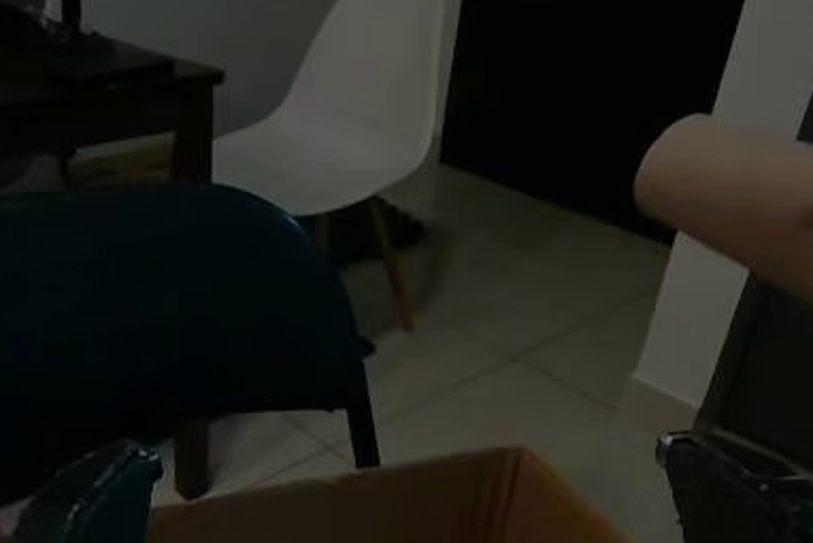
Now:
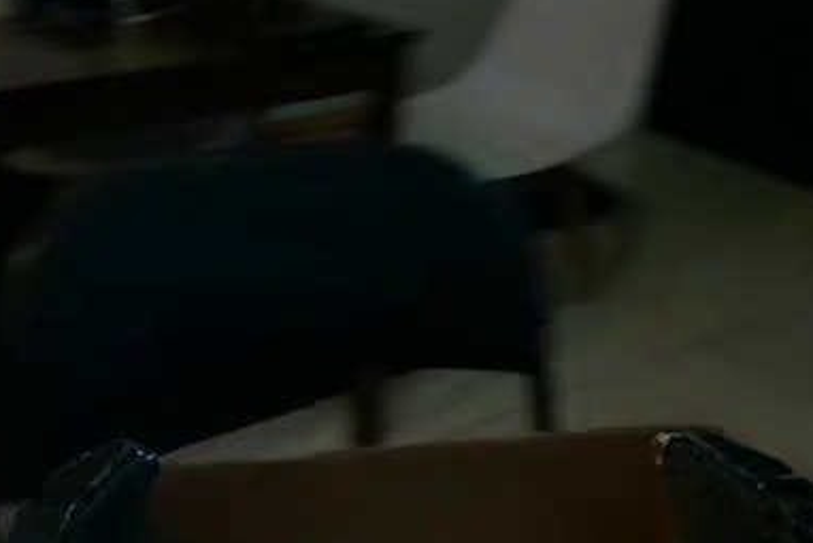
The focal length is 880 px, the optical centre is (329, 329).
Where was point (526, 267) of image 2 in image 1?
[344, 303]
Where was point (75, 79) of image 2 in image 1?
out of view
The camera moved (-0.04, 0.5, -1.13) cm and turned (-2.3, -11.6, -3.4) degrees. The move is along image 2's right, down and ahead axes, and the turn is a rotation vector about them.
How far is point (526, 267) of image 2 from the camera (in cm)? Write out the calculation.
Same point in image 1: (344, 303)
Lens distortion: small
With the camera's turn undone = (344, 303) rotated by (2.3, 11.6, 3.4) degrees = (528, 273)
Parallax in y = 273 − 267 = 6 px, too small to triangulate
Depth ≈ 70.7 cm
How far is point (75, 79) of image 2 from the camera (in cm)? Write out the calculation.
Same point in image 1: out of view, so can't triangulate
Depth ≈ 91.3 cm
